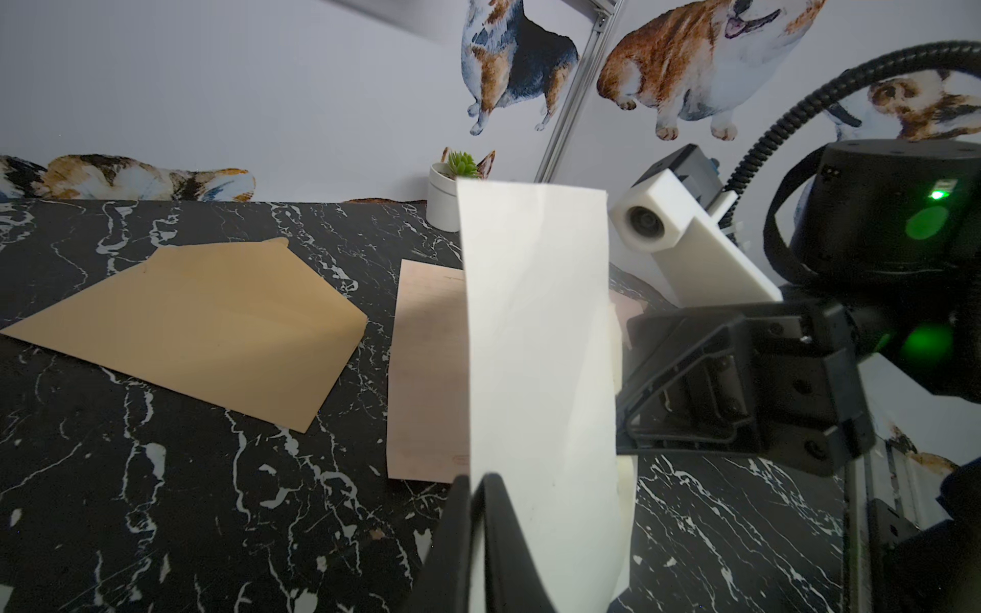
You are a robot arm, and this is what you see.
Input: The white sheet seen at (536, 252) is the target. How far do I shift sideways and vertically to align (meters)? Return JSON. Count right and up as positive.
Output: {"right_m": 0.016, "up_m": 0.054}
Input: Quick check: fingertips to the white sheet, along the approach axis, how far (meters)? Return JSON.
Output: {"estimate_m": 0.034}
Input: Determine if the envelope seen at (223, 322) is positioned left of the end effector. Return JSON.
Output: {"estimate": true}
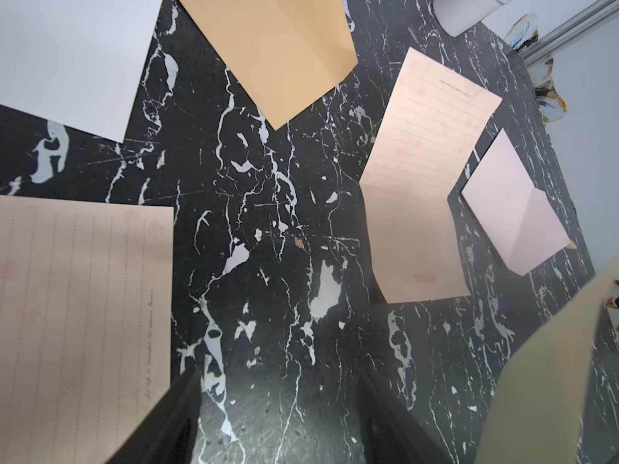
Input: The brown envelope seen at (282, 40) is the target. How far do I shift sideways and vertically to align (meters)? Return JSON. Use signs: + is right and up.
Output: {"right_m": 0.001, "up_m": 0.121}
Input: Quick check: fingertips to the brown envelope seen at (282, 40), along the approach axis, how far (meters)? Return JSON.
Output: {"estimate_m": 0.221}
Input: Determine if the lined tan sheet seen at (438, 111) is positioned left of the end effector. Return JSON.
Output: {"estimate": false}
